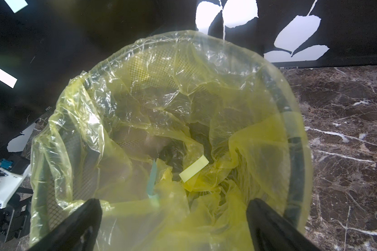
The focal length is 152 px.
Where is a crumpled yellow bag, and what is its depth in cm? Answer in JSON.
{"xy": [169, 85], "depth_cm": 23.6}
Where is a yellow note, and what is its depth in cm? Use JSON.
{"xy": [194, 168], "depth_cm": 32.4}
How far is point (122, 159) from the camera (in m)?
0.23
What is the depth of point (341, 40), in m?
0.35
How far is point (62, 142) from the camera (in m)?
0.16
